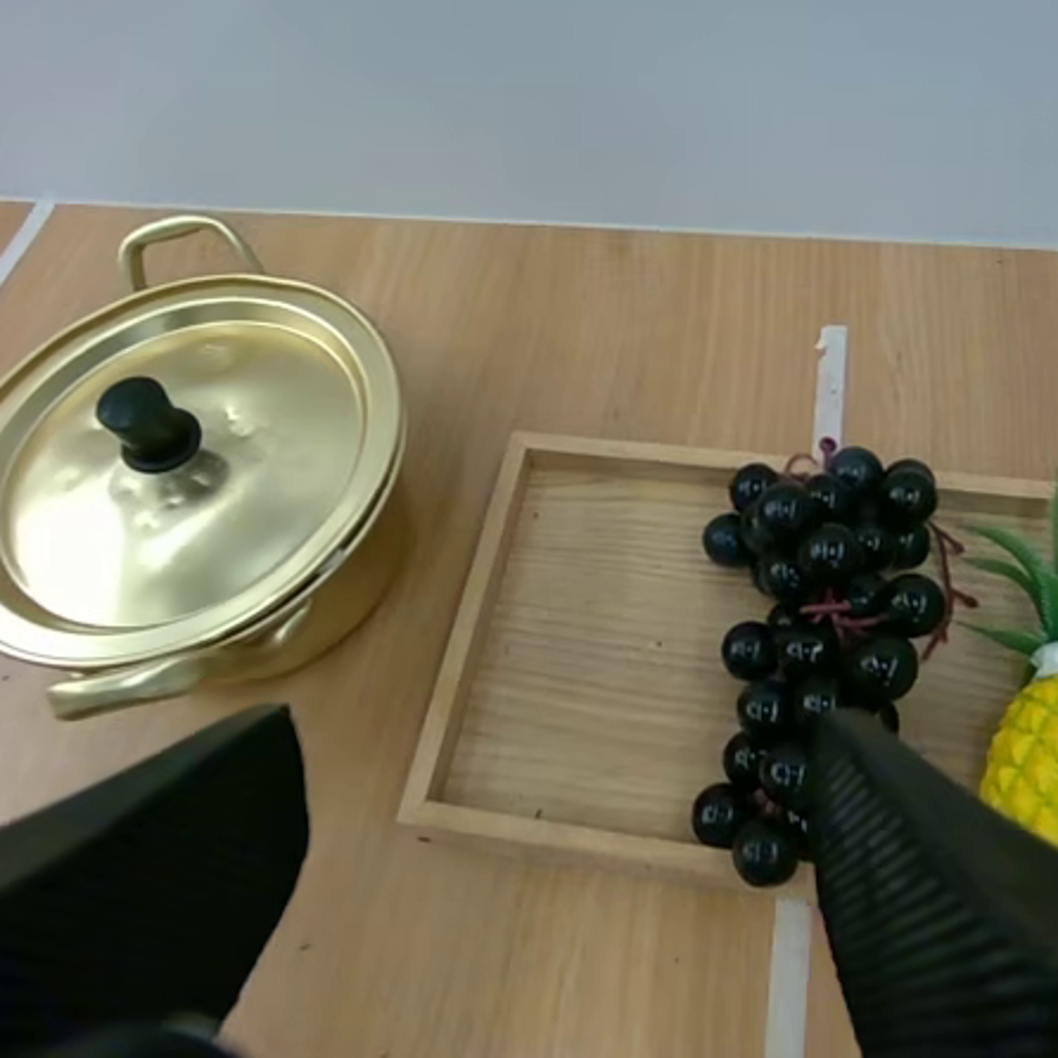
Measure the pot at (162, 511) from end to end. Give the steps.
Real size ≈ 16.3 cm
Edge pixels: (38, 663), (352, 307)
Apparent size = sqrt((352 - 38)^2 + (663 - 307)^2) = 475 px
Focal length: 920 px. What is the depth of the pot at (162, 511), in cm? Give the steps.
Distance = focal length * real size / apparent size = 920 * 16.3 / 475 = 31.6 cm
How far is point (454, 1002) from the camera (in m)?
0.297
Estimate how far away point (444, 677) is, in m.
0.331
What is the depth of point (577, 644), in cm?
35.1
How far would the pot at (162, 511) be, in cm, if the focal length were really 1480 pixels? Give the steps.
Distance = focal length * real size / apparent size = 1480 * 16.3 / 475 = 50.8 cm
